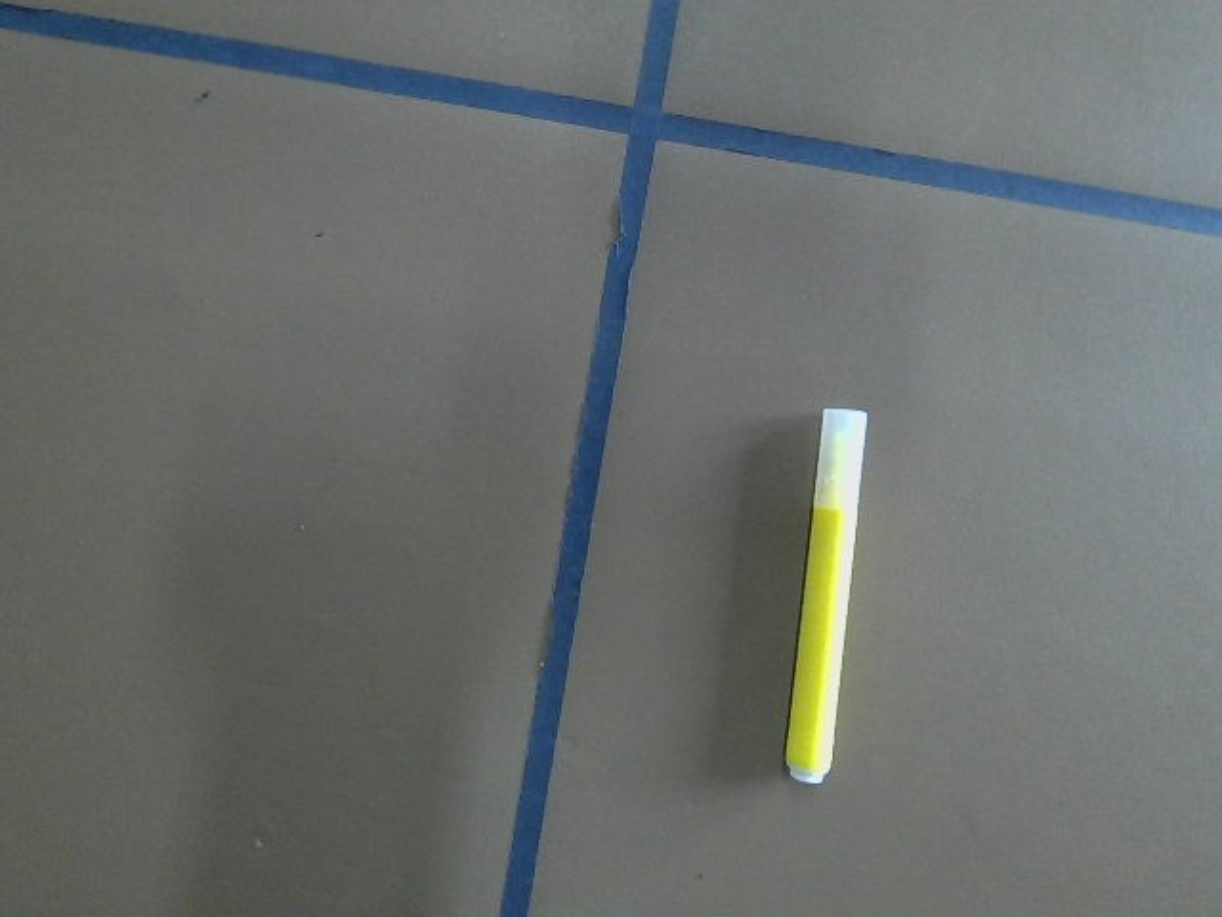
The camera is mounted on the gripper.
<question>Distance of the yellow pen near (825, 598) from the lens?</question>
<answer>About 31.5 centimeters.</answer>
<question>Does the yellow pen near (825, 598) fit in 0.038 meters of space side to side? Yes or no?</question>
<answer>yes</answer>
